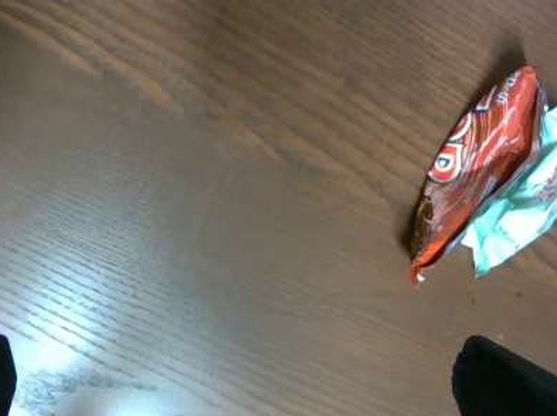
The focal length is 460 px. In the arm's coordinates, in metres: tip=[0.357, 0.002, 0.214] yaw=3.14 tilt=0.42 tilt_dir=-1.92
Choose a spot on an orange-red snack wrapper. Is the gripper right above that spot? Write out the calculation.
Orange-red snack wrapper: at (492, 146)
Spot straight below the gripper: (182, 227)
Error right in the image ≈ 0.208 m
Error up in the image ≈ 0.057 m
Image right, in the arm's axes = (cos(yaw), sin(yaw)) = (cos(3.14), sin(3.14)) = (-1.000, 0.002)
Image up, in the arm's axes = (-sin(yaw), cos(yaw)) = (-0.002, -1.000)
Move = error right × image right + error up × image up = 0.208 × (-1.000, 0.002) + 0.057 × (-0.002, -1.000) = (-0.208, -0.057) m
New position = tip + move = (0.357, 0.002) + (-0.208, -0.057) = (0.149, -0.055) m
Distance to move = √((-0.208)² + (-0.057)²) = 0.216 m
Lined up (within 0.02 m)? 0.216 ≥ 0.02, so no
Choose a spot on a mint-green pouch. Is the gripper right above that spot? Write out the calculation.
Mint-green pouch: at (515, 217)
Spot straight below the gripper: (182, 227)
Error right in the image ≈ 0.216 m
Error up in the image ≈ 0.010 m
Image right, in the arm's axes = (cos(yaw), sin(yaw)) = (cos(3.14), sin(3.14)) = (-1.000, 0.002)
Image up, in the arm's axes = (-sin(yaw), cos(yaw)) = (-0.002, -1.000)
Move = error right × image right + error up × image up = 0.216 × (-1.000, 0.002) + 0.010 × (-0.002, -1.000) = (-0.216, -0.010) m
New position = tip + move = (0.357, 0.002) + (-0.216, -0.010) = (0.141, -0.008) m
Distance to move = √((-0.216)² + (-0.010)²) = 0.216 m
Lined up (within 0.02 m)? 0.216 ≥ 0.02, so no
